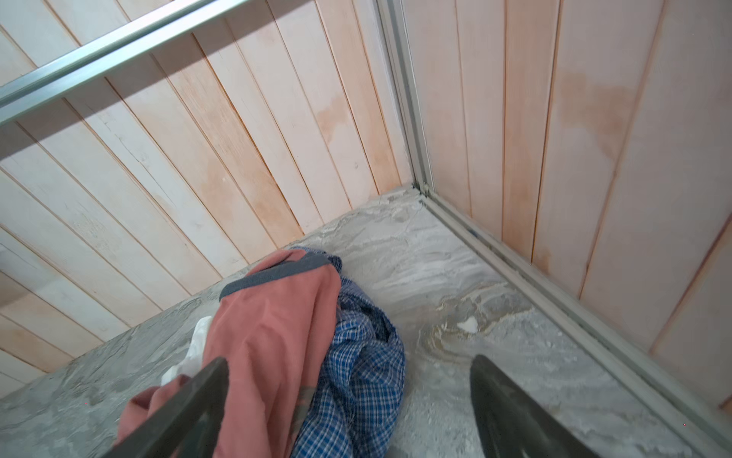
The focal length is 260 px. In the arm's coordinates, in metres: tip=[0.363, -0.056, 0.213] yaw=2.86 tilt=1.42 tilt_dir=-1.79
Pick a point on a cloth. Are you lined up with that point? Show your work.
Cloth: at (372, 353)
Going straight down, the gripper lands: below the picture
Offset right in the picture ≈ -0.029 m
Offset up in the picture ≈ 0.078 m
Picture right, in the arm's axes = (cos(yaw), sin(yaw)) = (cos(2.86), sin(2.86)) = (-0.961, 0.278)
Picture up, in the arm's axes = (-sin(yaw), cos(yaw)) = (-0.278, -0.961)
Move = offset right × picture right + offset up × picture up = -0.029 × (-0.961, 0.278) + 0.078 × (-0.278, -0.961) = (0.006, -0.083) m
New position = tip + move = (0.363, -0.056) + (0.006, -0.083) = (0.369, -0.139) m
Distance to move = √(0.006² + (-0.083)²) = 0.083 m
Lined up (within 0.02 m)? 0.083 ≥ 0.02, so no
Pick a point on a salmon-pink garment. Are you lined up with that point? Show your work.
Salmon-pink garment: at (273, 326)
Going straight down, the gripper lands: below the picture
Offset right in the picture ≈ -0.090 m
Offset up in the picture ≈ 0.076 m
Picture right, in the arm's axes = (cos(yaw), sin(yaw)) = (cos(2.86), sin(2.86)) = (-0.961, 0.278)
Picture up, in the arm's axes = (-sin(yaw), cos(yaw)) = (-0.278, -0.961)
Move = offset right × picture right + offset up × picture up = -0.090 × (-0.961, 0.278) + 0.076 × (-0.278, -0.961) = (0.065, -0.098) m
New position = tip + move = (0.363, -0.056) + (0.065, -0.098) = (0.428, -0.154) m
Distance to move = √(0.065² + (-0.098)²) = 0.118 m
Lined up (within 0.02 m)? 0.118 ≥ 0.02, so no
